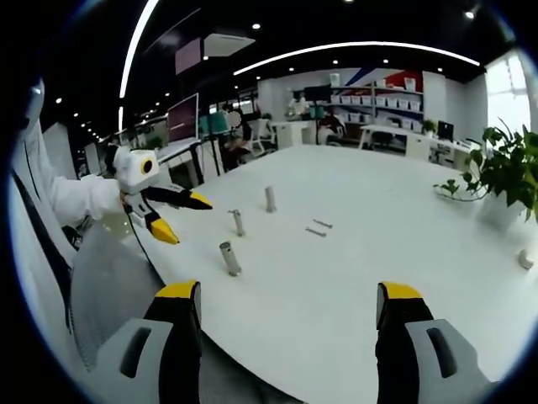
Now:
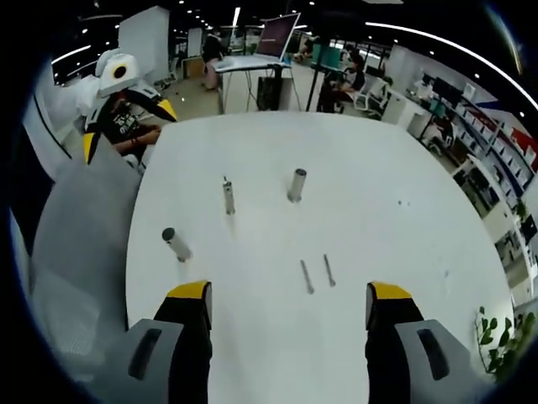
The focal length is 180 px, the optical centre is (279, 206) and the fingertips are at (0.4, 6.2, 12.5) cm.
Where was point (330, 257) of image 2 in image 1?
[318, 218]
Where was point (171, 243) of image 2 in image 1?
[228, 253]
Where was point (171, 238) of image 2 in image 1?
[229, 248]
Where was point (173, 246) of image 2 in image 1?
[227, 258]
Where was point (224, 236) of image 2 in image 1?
[249, 247]
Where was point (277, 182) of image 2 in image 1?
[254, 209]
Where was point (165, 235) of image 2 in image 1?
[223, 245]
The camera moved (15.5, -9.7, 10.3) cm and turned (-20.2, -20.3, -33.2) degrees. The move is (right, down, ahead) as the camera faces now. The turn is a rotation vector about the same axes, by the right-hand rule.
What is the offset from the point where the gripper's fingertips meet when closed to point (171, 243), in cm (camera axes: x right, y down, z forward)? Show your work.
Match in image 1: (228, 253)
Lens distortion: too large to triangulate
Depth ≈ 18.9 cm
Right of the camera ≈ -13.2 cm
Down from the camera ≈ 4.6 cm
From the fingertips = (right, down, depth) − fingertips = (-13.2, 4.6, 18.9) − (0.4, 6.2, 12.5) = (-13.6, -1.6, 6.4) cm
Between the fingers? no
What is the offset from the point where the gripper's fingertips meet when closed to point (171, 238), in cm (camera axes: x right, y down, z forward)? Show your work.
Match in image 1: (229, 248)
Lens distortion: too large to triangulate
Depth ≈ 18.6 cm
Right of the camera ≈ -12.9 cm
Down from the camera ≈ 3.9 cm
From the fingertips = (right, down, depth) − fingertips = (-12.9, 3.9, 18.6) − (0.4, 6.2, 12.5) = (-13.3, -2.3, 6.1) cm
Between the fingers? no
